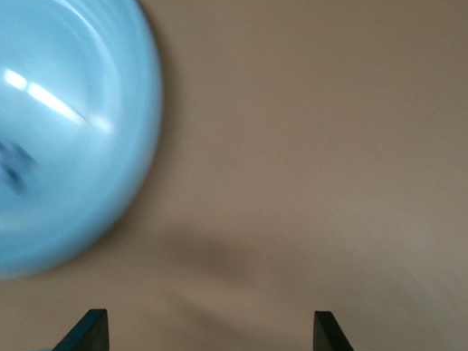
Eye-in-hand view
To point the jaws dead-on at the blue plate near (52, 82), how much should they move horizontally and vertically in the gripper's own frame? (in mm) 96 millimetres to the left, 126 millimetres up
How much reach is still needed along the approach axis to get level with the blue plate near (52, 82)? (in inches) 2.0 inches
